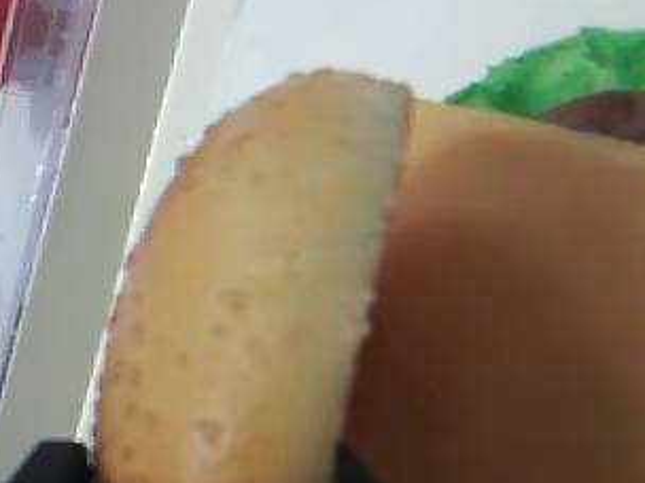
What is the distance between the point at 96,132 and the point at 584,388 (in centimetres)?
15.8

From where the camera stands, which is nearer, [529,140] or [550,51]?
[529,140]

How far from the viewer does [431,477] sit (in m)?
0.17

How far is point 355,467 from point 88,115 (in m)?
0.18

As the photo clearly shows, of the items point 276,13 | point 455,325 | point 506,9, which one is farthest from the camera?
point 276,13

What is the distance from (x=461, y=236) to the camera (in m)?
0.17

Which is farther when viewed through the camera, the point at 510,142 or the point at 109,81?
the point at 109,81

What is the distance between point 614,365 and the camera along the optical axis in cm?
16.0

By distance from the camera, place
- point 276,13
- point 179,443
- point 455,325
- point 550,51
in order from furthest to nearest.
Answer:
point 276,13 → point 550,51 → point 455,325 → point 179,443

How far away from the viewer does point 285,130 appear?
4.28 inches

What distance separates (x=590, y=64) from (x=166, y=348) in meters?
0.12

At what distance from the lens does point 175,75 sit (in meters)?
0.28

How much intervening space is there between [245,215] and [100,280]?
19.0 cm

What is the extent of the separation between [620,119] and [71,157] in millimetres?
147

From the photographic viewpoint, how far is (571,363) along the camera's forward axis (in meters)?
0.16

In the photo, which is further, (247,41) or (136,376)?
(247,41)

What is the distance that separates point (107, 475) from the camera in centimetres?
10.3

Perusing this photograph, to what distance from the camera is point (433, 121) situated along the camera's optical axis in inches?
7.22

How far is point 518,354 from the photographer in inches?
6.55

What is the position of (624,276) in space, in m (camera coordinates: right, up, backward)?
(0.044, -0.005, -0.161)

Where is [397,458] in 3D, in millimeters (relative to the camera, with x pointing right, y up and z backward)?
(12, -36, -173)

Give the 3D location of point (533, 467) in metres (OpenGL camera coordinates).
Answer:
(0.032, -0.035, -0.163)
